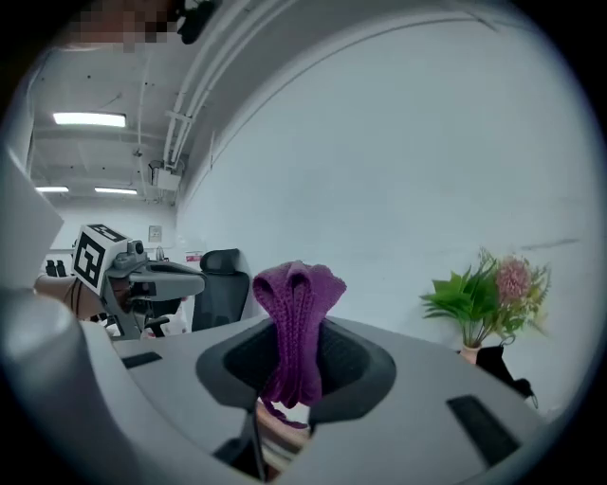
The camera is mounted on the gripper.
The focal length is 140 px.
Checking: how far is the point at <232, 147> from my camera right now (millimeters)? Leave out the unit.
1024
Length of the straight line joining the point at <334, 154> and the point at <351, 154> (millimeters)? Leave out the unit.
68
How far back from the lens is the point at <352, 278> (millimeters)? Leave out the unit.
436
